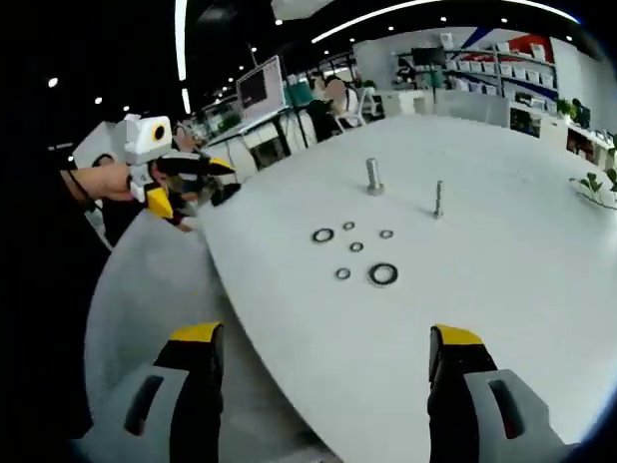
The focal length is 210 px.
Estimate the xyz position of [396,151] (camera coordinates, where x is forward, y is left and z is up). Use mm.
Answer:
(669, -310, 287)

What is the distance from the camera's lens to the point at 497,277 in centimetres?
17.0

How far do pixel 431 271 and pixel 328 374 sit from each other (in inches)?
6.70

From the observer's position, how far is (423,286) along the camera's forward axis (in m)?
0.215

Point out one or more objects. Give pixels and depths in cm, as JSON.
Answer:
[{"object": "thinner small bolt", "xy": [438, 199], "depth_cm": 30.1}, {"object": "large upright bolt", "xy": [374, 176], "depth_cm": 44.7}]

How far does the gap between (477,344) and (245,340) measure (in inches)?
10.48

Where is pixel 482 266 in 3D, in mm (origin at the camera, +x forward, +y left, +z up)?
(193, -213, -43)

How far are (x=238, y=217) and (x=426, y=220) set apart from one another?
0.563 metres

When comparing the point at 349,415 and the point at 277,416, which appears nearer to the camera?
the point at 349,415

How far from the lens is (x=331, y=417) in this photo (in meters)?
0.134

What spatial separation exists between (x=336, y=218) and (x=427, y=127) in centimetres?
86.0

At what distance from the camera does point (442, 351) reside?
0.225ft

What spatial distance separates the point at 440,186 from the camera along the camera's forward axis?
29.4 cm

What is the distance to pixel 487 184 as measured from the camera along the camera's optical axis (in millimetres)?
315

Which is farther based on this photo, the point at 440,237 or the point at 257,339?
the point at 440,237

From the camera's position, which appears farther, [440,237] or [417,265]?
[440,237]

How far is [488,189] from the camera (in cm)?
30.3

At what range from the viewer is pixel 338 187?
1.847ft
